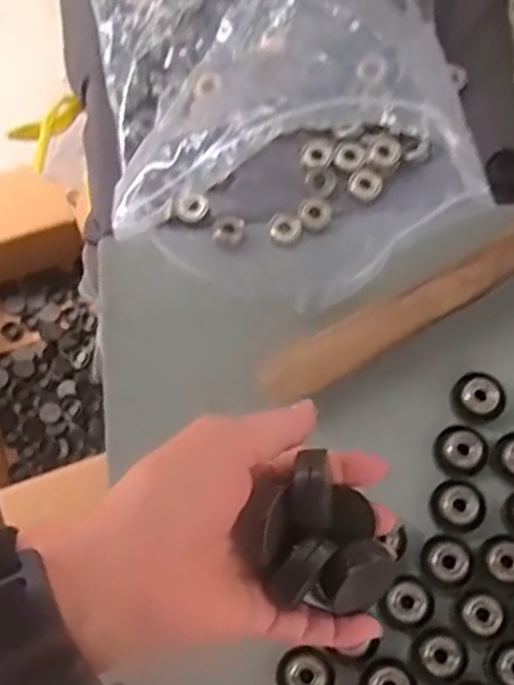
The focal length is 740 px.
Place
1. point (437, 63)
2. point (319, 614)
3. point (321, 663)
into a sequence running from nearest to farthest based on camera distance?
1. point (319, 614)
2. point (321, 663)
3. point (437, 63)

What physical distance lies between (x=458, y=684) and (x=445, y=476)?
4.69 inches

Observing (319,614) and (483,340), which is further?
(483,340)

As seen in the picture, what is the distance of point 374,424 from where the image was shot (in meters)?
0.449

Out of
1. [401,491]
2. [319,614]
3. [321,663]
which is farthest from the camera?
[401,491]

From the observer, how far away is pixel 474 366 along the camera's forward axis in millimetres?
469

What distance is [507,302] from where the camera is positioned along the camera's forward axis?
0.486 meters

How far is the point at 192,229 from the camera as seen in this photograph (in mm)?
507

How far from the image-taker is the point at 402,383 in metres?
0.461

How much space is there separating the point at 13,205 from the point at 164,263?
82.4 cm

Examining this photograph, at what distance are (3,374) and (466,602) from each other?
3.118 feet

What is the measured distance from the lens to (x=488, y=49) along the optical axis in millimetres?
566

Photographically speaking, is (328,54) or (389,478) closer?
(389,478)

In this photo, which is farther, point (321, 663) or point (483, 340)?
point (483, 340)

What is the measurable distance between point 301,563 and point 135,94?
35.0cm

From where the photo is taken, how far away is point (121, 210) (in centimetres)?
43.6

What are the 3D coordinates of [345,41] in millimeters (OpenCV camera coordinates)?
(59, -196, 527)

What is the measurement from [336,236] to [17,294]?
2.828 ft

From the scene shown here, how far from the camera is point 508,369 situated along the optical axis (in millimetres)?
471

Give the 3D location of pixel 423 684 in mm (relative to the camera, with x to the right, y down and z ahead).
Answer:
(93, 190, 392)

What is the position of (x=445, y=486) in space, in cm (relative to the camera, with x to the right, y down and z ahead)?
(11.3, 8.7, 43.7)

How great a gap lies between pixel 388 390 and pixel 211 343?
4.44 inches

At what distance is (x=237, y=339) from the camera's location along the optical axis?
0.461m
